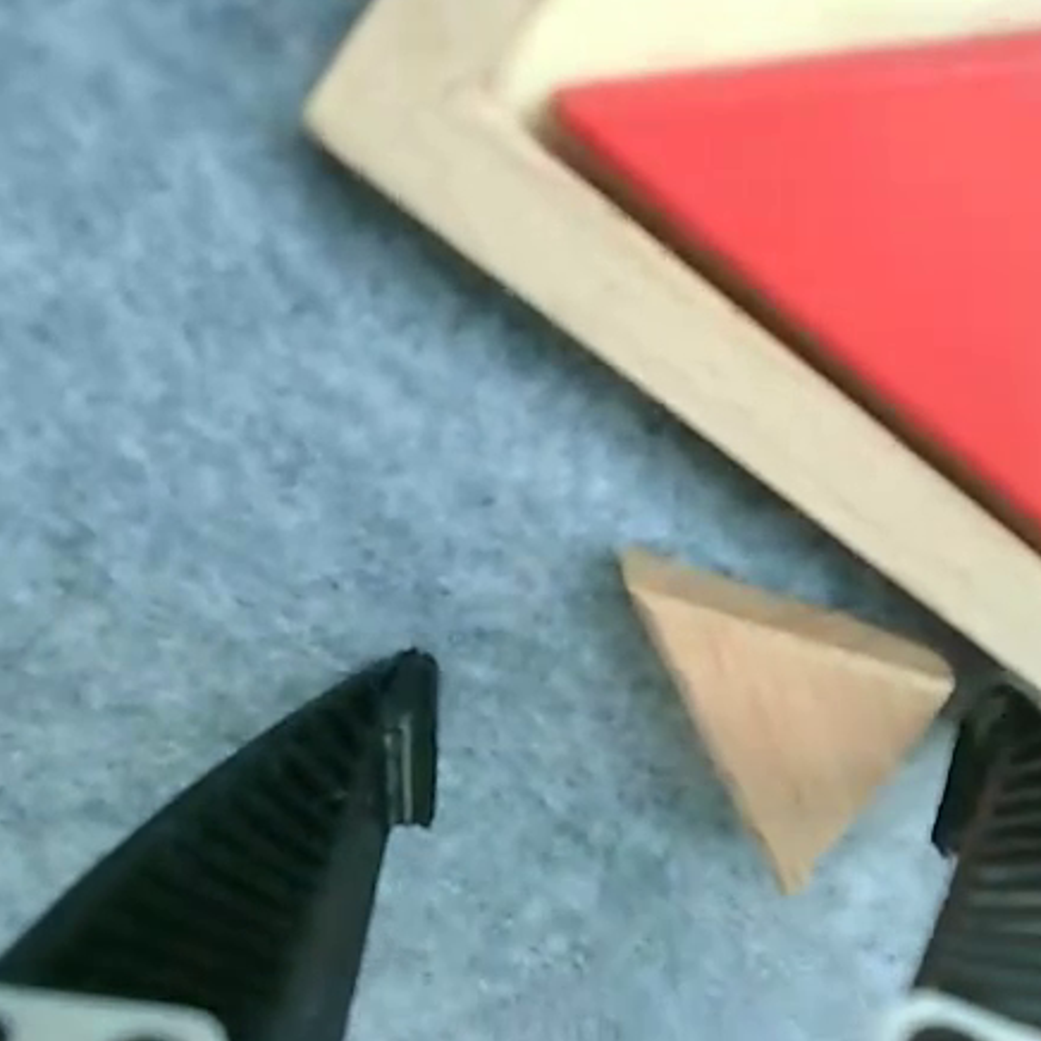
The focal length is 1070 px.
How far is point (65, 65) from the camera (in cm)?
8.4
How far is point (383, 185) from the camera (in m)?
0.08
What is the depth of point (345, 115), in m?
0.08
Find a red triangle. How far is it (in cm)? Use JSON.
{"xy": [992, 223], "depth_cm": 8.2}
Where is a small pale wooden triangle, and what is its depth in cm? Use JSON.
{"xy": [812, 700], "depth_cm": 10.6}
